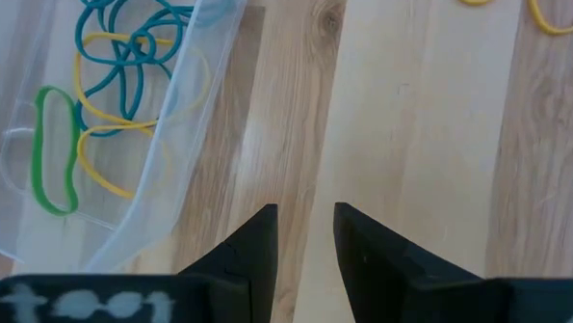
Let me know the depth of the bin at (178,140). I need it in meters. Format: JSON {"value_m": 0.178}
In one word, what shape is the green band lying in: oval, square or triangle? oval
The point at (558,196) and the point at (260,192): distance, in meters? Format: JSON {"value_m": 0.151}
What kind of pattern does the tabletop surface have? wood grain with a knot
Estimate the camera's range to the point at (515,236). I need it in meters. Format: JSON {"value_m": 0.158}
For this image, determine the depth of the point at (358,110). I need it in meters. Format: JSON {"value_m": 0.169}
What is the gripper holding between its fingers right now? nothing
